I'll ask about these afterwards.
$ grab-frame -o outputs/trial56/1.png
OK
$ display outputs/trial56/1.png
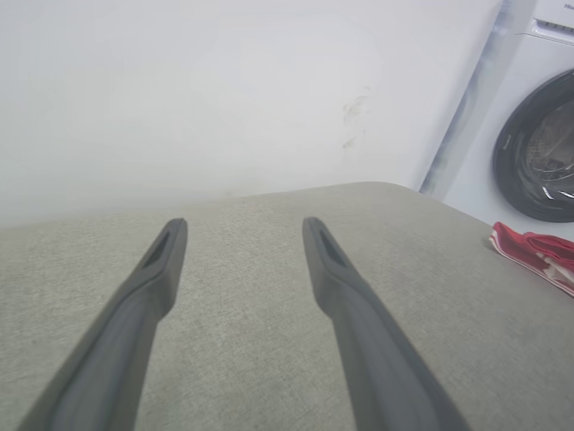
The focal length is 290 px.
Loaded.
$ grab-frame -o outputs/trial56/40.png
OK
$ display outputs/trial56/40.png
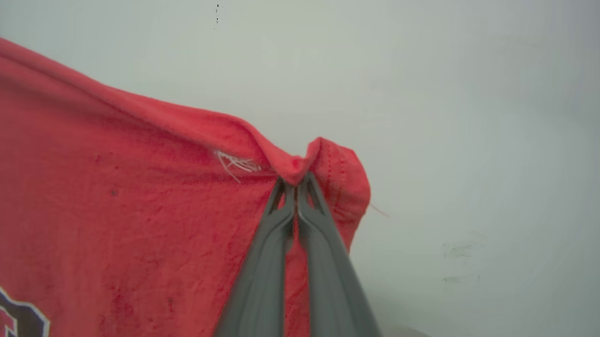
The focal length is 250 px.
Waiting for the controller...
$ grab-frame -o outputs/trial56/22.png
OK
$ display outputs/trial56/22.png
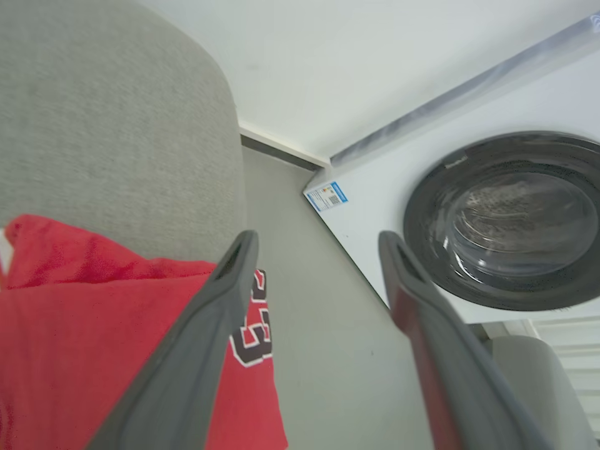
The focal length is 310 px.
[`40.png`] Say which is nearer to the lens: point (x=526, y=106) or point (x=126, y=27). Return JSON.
{"result": "point (x=526, y=106)"}
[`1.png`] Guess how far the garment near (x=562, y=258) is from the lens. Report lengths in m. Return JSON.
{"result_m": 0.409}
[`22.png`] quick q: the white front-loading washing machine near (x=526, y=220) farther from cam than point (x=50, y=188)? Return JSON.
{"result": true}
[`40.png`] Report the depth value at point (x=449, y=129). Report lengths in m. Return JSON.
{"result_m": 0.486}
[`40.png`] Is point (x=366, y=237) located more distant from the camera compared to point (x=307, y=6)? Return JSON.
{"result": true}
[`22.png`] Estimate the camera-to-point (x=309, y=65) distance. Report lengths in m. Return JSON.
{"result_m": 0.576}
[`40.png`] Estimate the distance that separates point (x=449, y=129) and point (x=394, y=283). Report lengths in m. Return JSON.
{"result_m": 0.413}
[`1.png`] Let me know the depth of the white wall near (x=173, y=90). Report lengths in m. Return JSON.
{"result_m": 0.465}
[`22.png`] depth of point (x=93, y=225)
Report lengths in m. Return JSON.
{"result_m": 0.192}
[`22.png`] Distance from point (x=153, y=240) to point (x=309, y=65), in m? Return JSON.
{"result_m": 0.490}
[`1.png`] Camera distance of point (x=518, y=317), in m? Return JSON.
{"result_m": 0.310}
